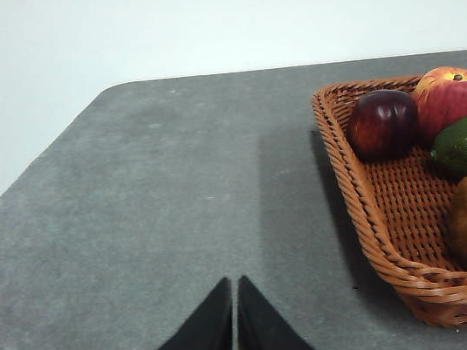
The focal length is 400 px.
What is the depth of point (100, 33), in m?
0.678
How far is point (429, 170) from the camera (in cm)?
35.3
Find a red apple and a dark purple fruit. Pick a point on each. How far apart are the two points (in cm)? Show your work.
Red apple: at (456, 92), depth ≈ 33.9 cm
Dark purple fruit: at (383, 124), depth ≈ 34.2 cm
Offset across the image ≈ 6.6 cm
Depth offset = 34.2 - 33.9 = 0.3 cm
Total distance = √(offset across the image² + depth offset²) = √(6.6² + 0.3²) = 6.6 cm
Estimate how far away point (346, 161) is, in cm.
29.4
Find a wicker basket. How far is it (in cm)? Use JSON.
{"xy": [386, 246], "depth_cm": 20.9}
